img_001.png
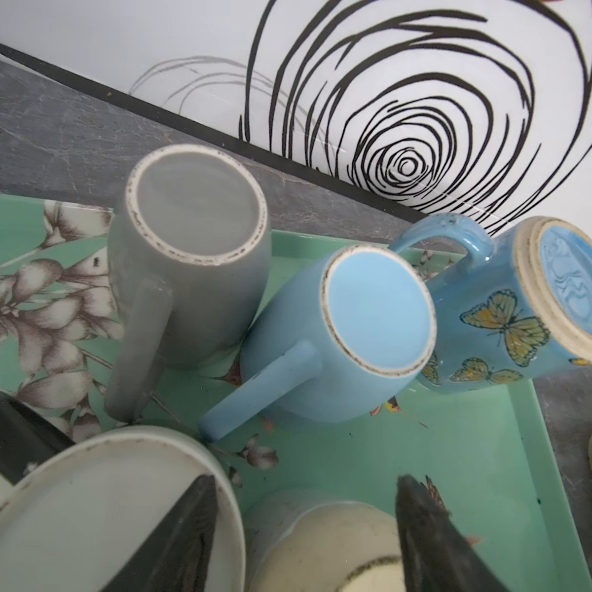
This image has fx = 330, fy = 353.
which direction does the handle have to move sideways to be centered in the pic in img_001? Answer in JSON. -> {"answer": "right"}
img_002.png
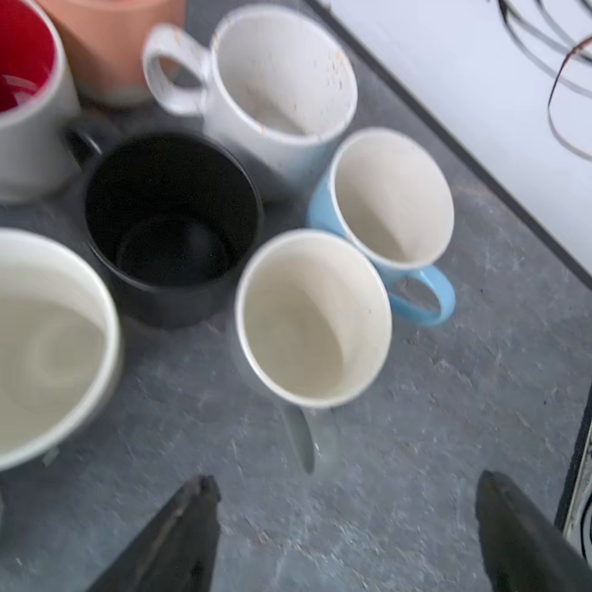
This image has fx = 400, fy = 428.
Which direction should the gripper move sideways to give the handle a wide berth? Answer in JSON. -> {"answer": "right"}
